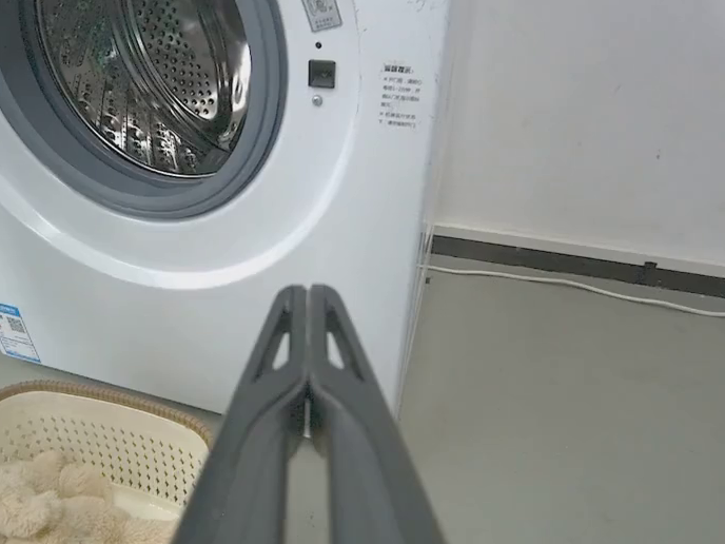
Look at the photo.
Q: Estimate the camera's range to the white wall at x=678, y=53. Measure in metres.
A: 0.824 metres
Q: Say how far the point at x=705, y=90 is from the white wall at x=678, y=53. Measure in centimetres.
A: 7.4 centimetres
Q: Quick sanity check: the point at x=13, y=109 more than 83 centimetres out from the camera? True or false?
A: false
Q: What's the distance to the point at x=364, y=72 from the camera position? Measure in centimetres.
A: 39.9 centimetres
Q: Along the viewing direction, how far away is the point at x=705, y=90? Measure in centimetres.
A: 84.4 centimetres
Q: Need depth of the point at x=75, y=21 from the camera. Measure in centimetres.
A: 57.2 centimetres
